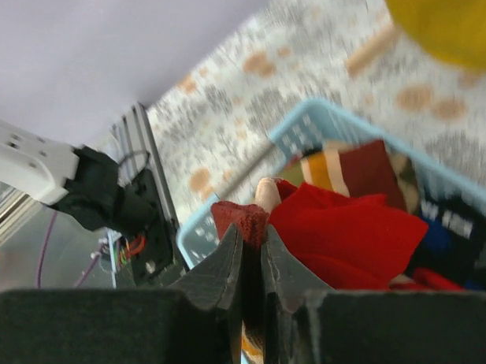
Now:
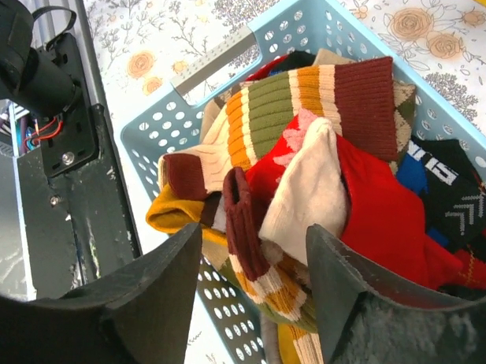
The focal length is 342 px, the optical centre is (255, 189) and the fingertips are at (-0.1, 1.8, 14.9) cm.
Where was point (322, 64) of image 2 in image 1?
[328, 154]
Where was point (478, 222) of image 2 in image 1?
out of view
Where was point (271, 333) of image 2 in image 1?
out of view
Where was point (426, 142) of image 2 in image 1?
[439, 201]
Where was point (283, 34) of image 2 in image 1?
[298, 135]
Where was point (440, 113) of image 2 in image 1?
[437, 174]
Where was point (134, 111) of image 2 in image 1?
[189, 220]
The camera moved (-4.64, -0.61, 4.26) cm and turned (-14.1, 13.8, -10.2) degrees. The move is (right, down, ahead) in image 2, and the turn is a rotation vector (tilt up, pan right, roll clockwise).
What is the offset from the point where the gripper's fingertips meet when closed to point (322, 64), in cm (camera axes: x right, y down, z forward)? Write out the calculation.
Same point in image 1: (328, 154)
Lens distortion: small
With the camera's turn undone = (328, 154) rotated by (14.1, -13.8, 10.2) degrees = (259, 74)
Disparity in x = 259 − 322 = -63 px
Pixels from centre = 259 − 255 = 4 px
Depth = (focal length × move right − pixels from centre × move ahead) / disparity = (342 × (-4.64) − 4 × 4.26) / (-63) = (-1586.88 − 17.04) / (-63) = -1603.92 / (-63) = 25.5 cm
Right of the camera = (x − centre x) × depth / focal length = (322 − 255) × 25.5 / 342 = 5.0 cm
Down from the camera = (y − centre y) × depth / focal length = (64 − 189) × 25.5 / 342 = -9.3 cm
From the fingertips = (right, down, depth) − fingertips = (5.0, -9.3, 25.5) − (-0.1, 1.8, 14.9) = (5.1, -11.1, 10.6) cm
Between the fingers? no
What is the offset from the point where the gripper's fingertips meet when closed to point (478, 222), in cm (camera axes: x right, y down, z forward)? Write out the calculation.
Same point in image 1: out of view, so can't triangulate
Depth by eye ≈ 22.6 cm
Right of the camera ≈ 14.9 cm
Down from the camera ≈ 2.2 cm
From the fingertips = (right, down, depth) − fingertips = (14.9, 2.2, 22.6) − (-0.1, 1.8, 14.9) = (15.0, 0.4, 7.7) cm
Between the fingers? no
